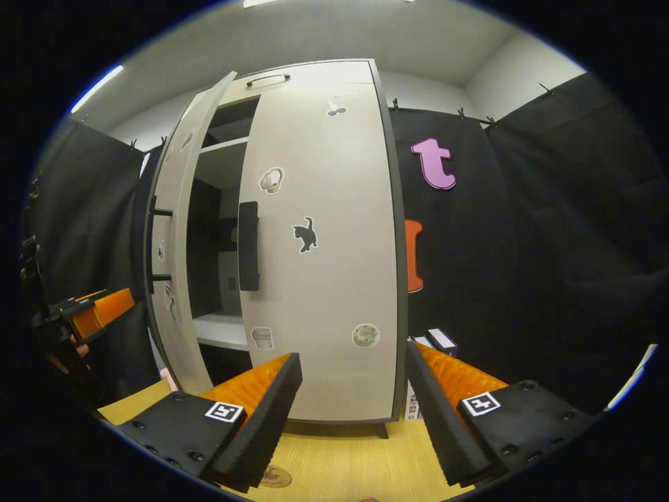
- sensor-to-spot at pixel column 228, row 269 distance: 29.3 inches
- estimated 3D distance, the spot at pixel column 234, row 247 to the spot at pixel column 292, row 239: 19.9 inches
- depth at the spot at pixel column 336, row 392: 12.6 inches
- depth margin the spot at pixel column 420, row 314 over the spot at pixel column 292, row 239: 18.3 inches
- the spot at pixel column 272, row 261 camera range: 13.3 inches
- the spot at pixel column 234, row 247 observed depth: 29.5 inches
